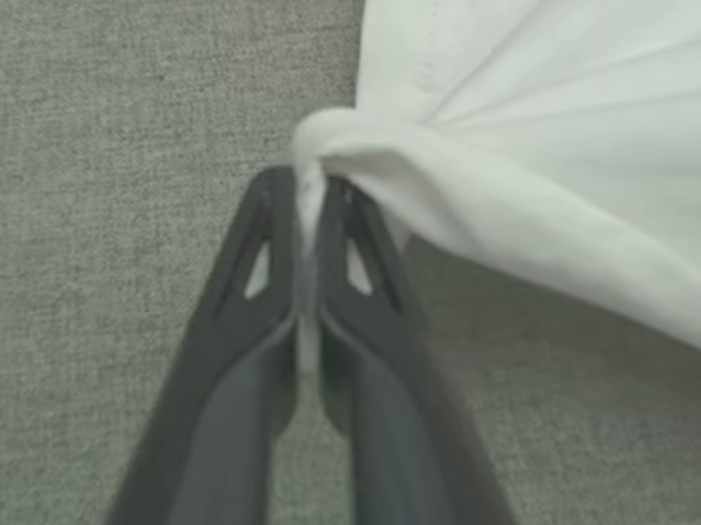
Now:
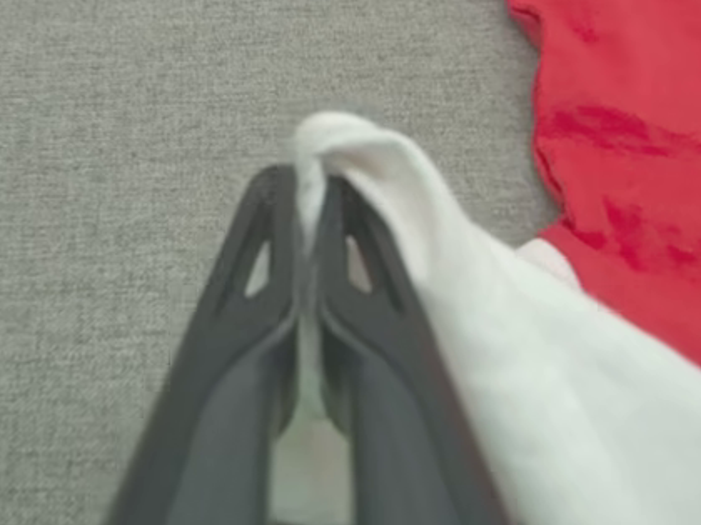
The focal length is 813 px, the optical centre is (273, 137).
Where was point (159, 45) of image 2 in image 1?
out of view
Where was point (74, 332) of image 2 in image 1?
[243, 32]
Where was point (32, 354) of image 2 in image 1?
[206, 52]
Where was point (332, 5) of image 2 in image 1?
out of view
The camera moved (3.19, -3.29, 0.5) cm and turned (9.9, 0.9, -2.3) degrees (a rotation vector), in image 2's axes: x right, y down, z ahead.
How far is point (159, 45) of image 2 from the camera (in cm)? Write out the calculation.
Match in image 1: out of view, so can't triangulate
Depth by eye ≈ 21.9 cm
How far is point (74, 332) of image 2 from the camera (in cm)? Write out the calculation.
Match in image 1: (243, 32)
Lens distortion: small
With the camera's turn undone = (243, 32) rotated by (-9.9, -0.9, 2.3) degrees = (232, 172)
Disparity in y = 172 - 332 = -160 px
Pixels from centre = 172 - 137 = 35 px
Depth = (focal length × move down - pixels from centre × move ahead) / disparity = (813 × (-3.29) - 35 × 0.5) / (-160) = (-2674.77 - 17.5) / (-160) = -2692.27 / (-160) = 16.8 cm
